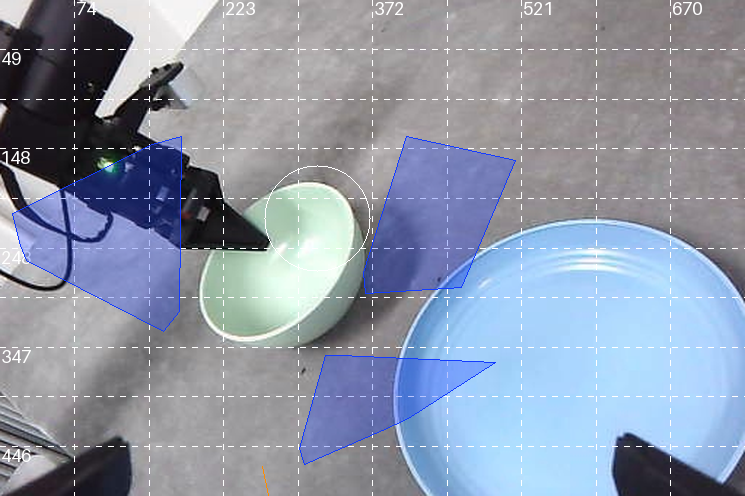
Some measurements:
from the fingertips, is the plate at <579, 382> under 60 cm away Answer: Yes.
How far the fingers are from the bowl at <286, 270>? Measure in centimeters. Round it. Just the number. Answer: 42
